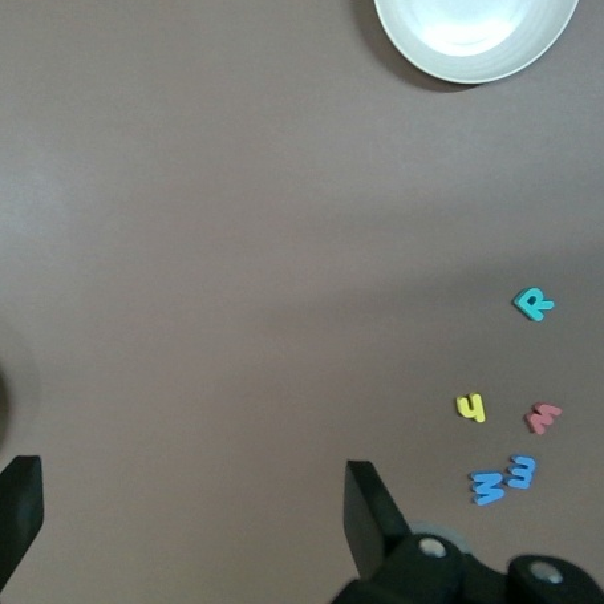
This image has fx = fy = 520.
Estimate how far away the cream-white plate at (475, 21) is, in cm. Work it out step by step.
Physical size ≈ 17.2 cm
Edges: (382, 25), (566, 25)
Apparent size = 566 - 382 = 184 px
Depth = focal length × physical size / apparent size = 520 × 17.2 / 184 = 48.6 cm
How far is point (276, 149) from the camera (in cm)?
50.9
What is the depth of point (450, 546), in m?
0.103
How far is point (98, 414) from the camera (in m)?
0.546
